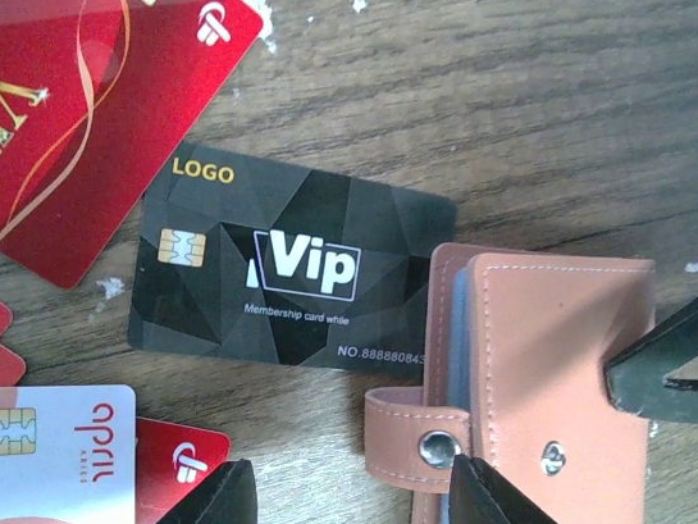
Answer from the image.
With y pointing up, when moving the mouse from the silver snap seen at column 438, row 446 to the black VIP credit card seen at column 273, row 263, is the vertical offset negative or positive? Positive
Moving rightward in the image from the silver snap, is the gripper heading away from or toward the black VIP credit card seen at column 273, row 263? Away from
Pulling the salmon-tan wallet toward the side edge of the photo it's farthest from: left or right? Left
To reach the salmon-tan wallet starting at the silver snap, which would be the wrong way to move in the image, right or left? Left
